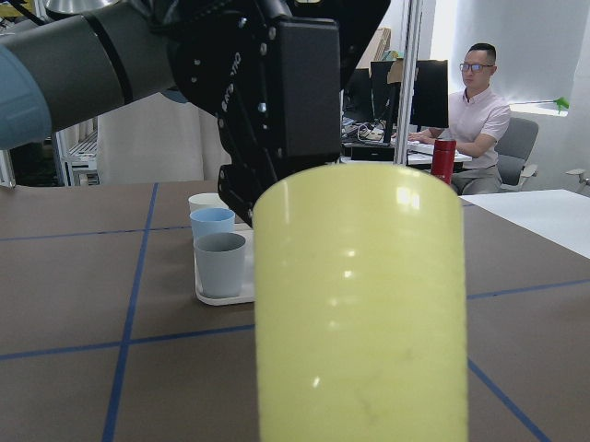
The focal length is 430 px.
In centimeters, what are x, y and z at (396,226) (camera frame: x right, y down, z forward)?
(3.1, 0.2, 13.3)

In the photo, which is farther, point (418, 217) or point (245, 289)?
point (245, 289)

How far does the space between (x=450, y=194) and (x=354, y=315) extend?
57 mm

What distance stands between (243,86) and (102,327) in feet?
1.486

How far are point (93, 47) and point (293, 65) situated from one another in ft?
0.520

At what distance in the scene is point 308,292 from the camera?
0.432 feet

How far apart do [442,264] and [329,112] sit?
10.5cm

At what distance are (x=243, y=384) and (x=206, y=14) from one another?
1.227ft

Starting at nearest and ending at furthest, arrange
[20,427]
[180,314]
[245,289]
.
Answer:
[20,427] < [180,314] < [245,289]

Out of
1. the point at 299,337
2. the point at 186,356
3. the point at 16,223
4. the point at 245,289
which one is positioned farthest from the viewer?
the point at 16,223

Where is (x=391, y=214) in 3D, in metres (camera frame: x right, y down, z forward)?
(0.030, -0.002, 0.133)

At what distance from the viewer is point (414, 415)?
12.2 cm

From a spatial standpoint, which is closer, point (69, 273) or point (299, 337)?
point (299, 337)

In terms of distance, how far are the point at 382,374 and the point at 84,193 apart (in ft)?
3.900

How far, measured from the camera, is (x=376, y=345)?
124 millimetres

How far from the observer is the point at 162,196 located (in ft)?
3.696

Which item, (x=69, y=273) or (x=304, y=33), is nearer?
(x=304, y=33)

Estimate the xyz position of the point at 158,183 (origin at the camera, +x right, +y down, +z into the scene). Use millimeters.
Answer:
(-403, -105, 1246)

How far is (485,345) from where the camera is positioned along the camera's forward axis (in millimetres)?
536

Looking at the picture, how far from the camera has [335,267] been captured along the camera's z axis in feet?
0.427

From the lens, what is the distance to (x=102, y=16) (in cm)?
28.1

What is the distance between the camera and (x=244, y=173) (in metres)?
0.261

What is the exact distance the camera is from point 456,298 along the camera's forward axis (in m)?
0.140
